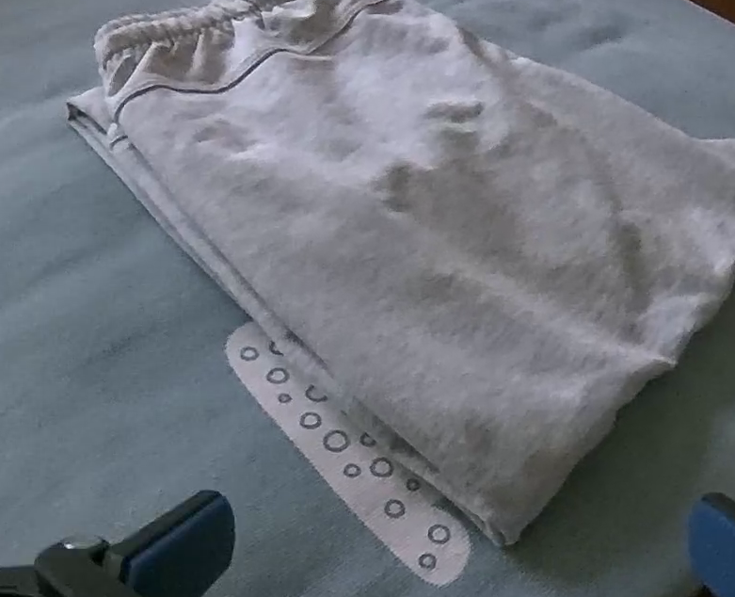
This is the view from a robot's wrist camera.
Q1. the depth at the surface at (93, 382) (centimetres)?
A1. 26.7

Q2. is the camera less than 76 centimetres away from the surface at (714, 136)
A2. Yes.

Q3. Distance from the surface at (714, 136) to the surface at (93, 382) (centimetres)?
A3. 37.2

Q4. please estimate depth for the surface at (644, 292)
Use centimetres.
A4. 28.6

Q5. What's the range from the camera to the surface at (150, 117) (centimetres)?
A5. 31.3

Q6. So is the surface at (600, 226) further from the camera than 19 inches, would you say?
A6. No.

